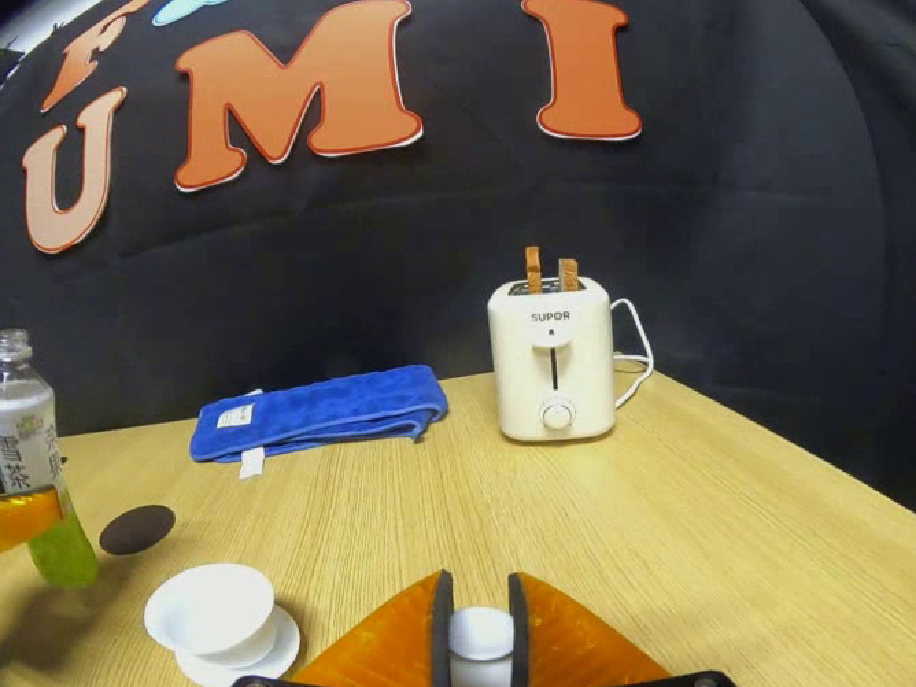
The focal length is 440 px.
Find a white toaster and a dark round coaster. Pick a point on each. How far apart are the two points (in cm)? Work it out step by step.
White toaster: pixel (546, 327), depth ~ 42.4 cm
Dark round coaster: pixel (137, 528), depth ~ 35.0 cm
Difference in the image plane ~ 49.8 cm
Depth difference = 42.4 - 35.0 = 7.4 cm
Straight-line distance = sqrt(difference in the image plane**2 + depth difference**2) = sqrt(49.8**2 + 7.4**2) = 50.3 cm
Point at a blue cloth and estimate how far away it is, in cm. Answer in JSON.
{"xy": [369, 405], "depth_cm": 59.1}
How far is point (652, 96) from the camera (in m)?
0.515
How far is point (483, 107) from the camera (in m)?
0.529
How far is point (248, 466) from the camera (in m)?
0.502
